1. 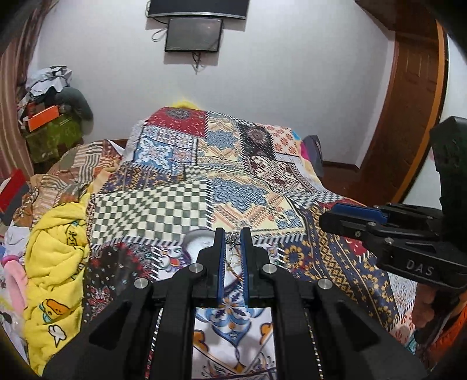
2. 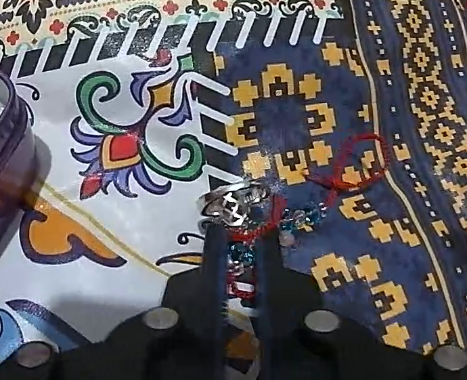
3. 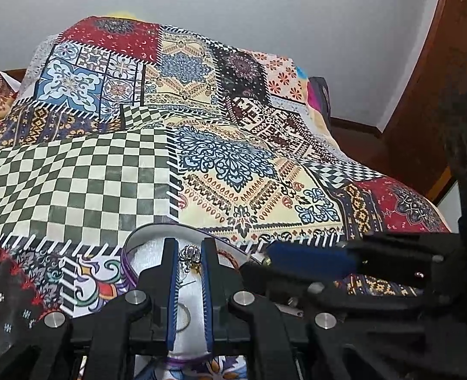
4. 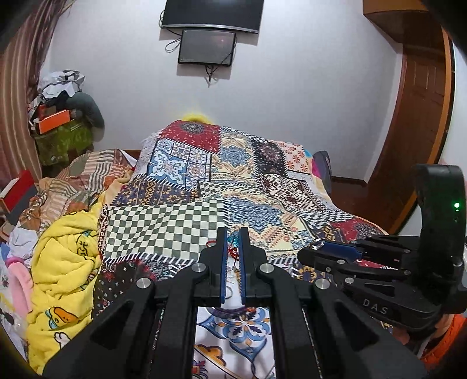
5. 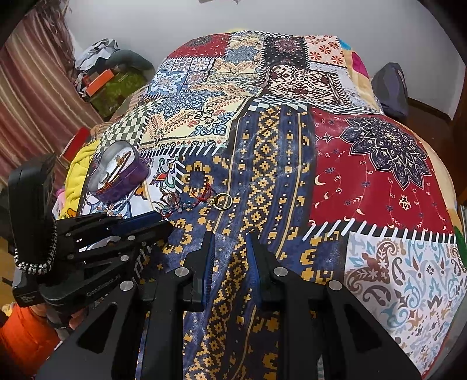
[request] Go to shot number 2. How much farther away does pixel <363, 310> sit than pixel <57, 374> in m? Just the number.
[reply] 0.054
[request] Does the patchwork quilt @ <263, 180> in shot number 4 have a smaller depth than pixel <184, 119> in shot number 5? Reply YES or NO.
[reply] NO
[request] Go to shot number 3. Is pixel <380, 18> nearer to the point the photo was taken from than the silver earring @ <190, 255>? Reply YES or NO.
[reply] NO
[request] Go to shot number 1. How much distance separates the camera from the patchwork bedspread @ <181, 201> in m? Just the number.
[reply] 0.310
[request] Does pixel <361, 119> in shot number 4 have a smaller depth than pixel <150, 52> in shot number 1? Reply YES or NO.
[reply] NO
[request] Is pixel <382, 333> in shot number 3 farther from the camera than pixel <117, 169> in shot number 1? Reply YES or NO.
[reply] NO
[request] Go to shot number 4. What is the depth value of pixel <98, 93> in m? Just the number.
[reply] 1.064
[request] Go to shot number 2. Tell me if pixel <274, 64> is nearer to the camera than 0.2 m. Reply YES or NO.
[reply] YES
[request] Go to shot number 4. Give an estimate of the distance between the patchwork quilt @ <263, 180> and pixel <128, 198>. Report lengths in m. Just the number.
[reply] 0.453
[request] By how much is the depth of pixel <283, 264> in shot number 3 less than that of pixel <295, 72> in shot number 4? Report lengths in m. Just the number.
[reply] 1.042
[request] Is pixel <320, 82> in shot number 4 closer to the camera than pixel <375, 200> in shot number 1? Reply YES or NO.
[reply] YES
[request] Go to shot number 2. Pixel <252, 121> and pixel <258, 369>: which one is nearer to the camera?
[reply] pixel <258, 369>
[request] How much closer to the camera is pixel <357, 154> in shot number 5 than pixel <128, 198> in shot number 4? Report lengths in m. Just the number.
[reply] 0.301
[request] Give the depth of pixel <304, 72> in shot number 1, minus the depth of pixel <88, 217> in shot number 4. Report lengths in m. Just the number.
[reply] 0.888
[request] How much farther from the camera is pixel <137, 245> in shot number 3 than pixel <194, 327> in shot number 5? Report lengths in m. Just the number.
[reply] 0.052
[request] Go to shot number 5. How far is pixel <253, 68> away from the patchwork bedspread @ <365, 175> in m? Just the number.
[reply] 0.495
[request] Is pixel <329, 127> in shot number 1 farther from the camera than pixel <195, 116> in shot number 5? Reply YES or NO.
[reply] YES
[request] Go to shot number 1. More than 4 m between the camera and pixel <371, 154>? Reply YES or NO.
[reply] NO
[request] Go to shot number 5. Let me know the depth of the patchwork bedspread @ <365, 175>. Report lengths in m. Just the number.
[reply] 0.111
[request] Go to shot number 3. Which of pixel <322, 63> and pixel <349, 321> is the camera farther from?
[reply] pixel <322, 63>
